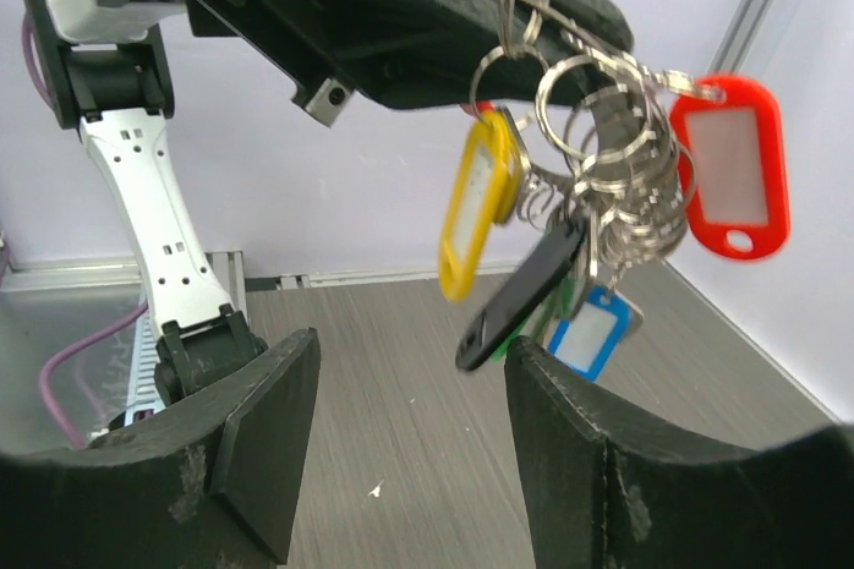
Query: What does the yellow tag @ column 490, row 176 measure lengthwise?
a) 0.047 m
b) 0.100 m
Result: a) 0.047 m
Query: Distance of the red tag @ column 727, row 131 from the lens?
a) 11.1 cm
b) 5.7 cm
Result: a) 11.1 cm
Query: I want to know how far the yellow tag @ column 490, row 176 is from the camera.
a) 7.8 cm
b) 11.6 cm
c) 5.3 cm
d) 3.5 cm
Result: b) 11.6 cm
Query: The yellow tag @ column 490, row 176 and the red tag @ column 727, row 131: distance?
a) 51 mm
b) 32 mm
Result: a) 51 mm
